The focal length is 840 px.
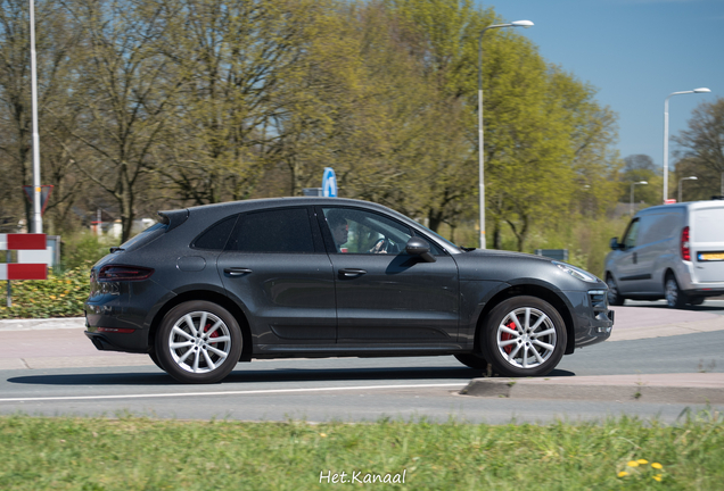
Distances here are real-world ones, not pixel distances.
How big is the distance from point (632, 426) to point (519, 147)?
3237 cm

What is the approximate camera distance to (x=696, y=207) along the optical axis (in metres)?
15.1

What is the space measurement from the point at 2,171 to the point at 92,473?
29.9 meters

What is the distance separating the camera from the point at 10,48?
1091 inches

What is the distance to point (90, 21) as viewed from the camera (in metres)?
24.6

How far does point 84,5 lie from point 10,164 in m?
8.87

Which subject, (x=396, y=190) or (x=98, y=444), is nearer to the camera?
(x=98, y=444)

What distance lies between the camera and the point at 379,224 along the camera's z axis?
7.51m

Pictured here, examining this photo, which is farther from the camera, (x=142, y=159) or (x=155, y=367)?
(x=142, y=159)

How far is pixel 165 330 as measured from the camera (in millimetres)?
7137

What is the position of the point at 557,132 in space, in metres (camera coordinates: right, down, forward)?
(8.64, -5.01, 37.09)

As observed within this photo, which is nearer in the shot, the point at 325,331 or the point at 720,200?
the point at 325,331

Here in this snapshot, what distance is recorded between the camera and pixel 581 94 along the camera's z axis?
49000 millimetres

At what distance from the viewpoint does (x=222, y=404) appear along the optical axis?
20.8ft

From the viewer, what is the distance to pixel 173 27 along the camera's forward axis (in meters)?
22.8

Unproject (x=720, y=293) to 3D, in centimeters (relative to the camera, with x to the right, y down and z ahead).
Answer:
(645, 87, 1510)

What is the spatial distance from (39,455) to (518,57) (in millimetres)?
34410

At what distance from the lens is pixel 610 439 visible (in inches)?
180

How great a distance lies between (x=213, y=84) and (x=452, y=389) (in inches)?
681

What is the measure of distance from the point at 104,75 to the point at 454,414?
70.2 ft

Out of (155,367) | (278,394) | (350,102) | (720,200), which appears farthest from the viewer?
(350,102)

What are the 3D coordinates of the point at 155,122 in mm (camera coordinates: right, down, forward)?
(-5911, -3534, 23969)

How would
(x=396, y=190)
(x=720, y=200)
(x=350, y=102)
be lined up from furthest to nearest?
(x=396, y=190) > (x=350, y=102) > (x=720, y=200)
